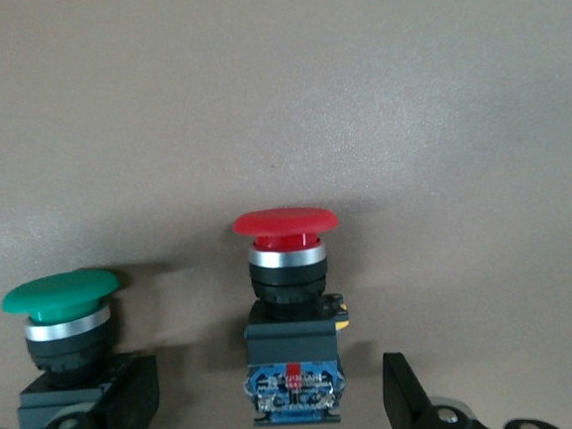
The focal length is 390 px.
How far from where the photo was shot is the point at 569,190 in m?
0.158

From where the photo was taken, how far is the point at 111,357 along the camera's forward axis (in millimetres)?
166

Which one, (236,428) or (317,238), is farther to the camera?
(236,428)

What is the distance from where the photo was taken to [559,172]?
15.7 centimetres

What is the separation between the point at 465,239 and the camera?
0.161 meters

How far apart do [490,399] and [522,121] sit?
0.399 feet

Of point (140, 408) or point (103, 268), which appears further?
point (103, 268)

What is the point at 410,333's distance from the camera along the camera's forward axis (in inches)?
6.48

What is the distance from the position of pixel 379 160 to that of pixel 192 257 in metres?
0.089

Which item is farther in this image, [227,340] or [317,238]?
[227,340]

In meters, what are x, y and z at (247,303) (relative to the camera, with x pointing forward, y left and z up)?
(0.167, 0.017, -0.039)

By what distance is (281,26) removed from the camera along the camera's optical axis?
0.157m

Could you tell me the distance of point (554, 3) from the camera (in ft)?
0.500

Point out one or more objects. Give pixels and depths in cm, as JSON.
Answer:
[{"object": "green button", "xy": [65, 324], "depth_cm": 14.3}, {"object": "red button", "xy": [287, 309], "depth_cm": 14.6}]

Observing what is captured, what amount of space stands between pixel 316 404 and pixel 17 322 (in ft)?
0.443

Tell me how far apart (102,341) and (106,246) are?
0.040 m

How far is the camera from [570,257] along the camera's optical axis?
0.160 meters

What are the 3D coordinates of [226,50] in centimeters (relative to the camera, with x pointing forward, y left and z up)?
(15.8, 2.4, 6.7)
